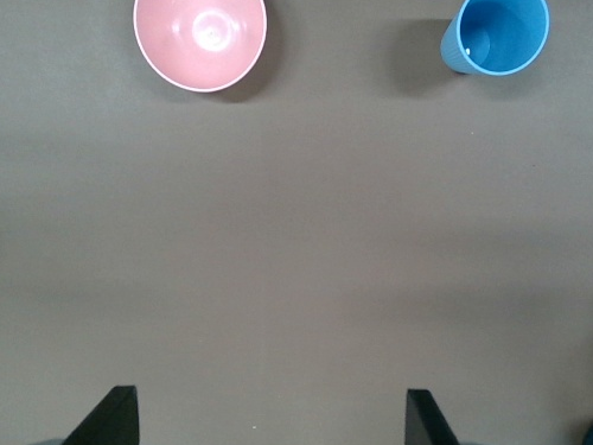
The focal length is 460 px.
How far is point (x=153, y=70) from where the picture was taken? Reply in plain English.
Point (x=153, y=70) sits about 20.8 in away.
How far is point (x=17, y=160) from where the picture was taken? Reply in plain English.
Point (x=17, y=160) sits about 21.9 in away.
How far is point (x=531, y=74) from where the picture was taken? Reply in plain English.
Point (x=531, y=74) sits about 20.2 in away.
